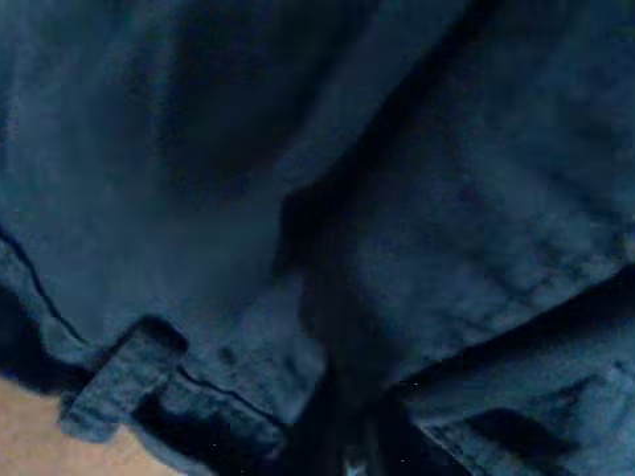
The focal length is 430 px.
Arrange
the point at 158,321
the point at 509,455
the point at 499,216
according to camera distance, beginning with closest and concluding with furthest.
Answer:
1. the point at 499,216
2. the point at 509,455
3. the point at 158,321

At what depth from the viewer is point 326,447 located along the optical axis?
6.2 cm

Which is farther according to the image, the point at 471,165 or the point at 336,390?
the point at 471,165

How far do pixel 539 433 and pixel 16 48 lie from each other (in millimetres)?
198

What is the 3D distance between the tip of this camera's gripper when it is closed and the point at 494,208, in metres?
0.055

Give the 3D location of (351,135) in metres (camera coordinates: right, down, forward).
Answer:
(0.010, -0.029, 0.121)

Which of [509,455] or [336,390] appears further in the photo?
[509,455]

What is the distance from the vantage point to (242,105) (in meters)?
0.123

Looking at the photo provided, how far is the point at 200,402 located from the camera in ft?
0.511

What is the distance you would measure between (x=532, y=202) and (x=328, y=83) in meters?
0.062

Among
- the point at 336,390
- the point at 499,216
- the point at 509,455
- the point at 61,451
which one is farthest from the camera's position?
the point at 61,451

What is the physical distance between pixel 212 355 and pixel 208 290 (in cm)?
2.4

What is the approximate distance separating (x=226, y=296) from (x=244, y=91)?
62mm

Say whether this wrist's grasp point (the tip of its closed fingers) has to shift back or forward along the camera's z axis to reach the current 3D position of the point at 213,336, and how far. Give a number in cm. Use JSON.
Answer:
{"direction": "forward", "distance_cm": 5.1}

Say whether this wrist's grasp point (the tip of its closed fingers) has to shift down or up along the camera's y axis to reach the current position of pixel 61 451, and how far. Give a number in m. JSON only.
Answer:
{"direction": "down", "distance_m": 0.050}

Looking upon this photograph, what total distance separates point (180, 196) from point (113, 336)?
0.193 feet

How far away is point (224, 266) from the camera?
138mm

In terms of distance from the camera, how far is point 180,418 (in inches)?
6.27

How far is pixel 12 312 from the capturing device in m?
0.171

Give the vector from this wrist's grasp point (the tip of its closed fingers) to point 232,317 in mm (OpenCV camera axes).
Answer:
(-35, -8, 46)

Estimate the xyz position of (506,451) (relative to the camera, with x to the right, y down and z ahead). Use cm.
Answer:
(5.8, 6.6, 12.7)

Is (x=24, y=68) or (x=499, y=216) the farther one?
(x=24, y=68)

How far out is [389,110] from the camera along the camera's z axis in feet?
0.384

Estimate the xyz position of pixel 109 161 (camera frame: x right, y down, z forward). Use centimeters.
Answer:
(-6.4, -2.4, 14.0)

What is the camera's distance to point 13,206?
0.158 meters

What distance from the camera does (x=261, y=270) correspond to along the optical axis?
0.135m

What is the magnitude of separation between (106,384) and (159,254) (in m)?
0.055
